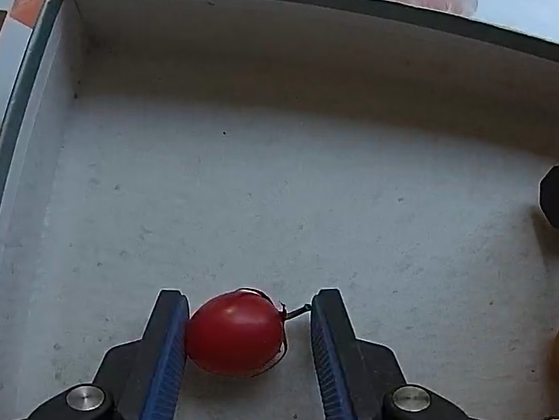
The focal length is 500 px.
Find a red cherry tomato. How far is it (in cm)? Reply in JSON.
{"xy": [234, 332], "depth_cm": 11.0}
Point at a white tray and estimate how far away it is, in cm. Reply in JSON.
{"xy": [198, 137], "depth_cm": 14.4}
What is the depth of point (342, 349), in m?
0.09
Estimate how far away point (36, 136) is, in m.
0.12
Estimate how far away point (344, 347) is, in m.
0.09
